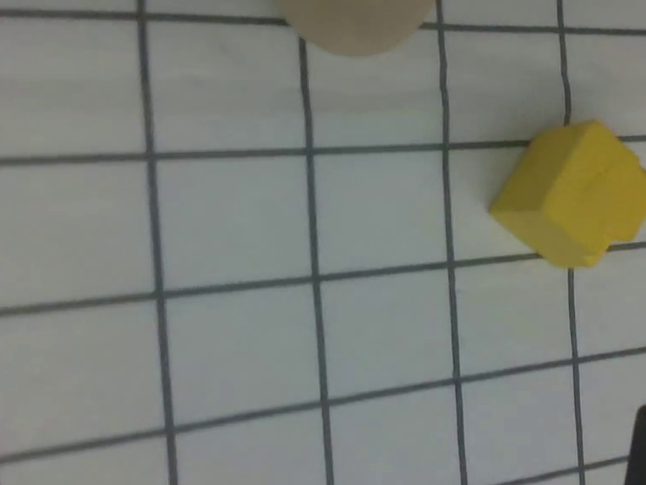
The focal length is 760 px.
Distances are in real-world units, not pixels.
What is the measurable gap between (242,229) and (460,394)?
3.75 inches

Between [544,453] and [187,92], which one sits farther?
[544,453]

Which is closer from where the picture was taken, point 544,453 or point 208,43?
point 208,43

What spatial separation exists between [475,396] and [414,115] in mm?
100

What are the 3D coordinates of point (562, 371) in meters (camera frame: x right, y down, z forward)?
(0.088, 0.047, 0.274)

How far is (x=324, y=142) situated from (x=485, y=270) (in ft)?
0.239

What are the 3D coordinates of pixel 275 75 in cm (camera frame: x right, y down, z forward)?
(-1.5, -5.3, 24.6)

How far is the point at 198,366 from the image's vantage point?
0.238m

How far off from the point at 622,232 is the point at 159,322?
149 millimetres

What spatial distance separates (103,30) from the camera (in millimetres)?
232

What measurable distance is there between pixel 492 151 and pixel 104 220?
0.431ft

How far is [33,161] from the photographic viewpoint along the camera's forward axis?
0.743ft

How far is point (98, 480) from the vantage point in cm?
22.9

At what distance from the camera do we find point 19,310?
22.4 cm

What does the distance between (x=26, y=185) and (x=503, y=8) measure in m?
0.167

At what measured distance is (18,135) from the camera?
225 millimetres

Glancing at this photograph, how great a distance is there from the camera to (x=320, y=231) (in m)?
0.249

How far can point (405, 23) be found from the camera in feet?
0.843

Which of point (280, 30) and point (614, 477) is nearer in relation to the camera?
point (280, 30)

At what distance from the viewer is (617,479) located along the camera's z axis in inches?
11.04

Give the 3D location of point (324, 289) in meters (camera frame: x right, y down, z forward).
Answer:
(0.000, 0.015, 0.249)
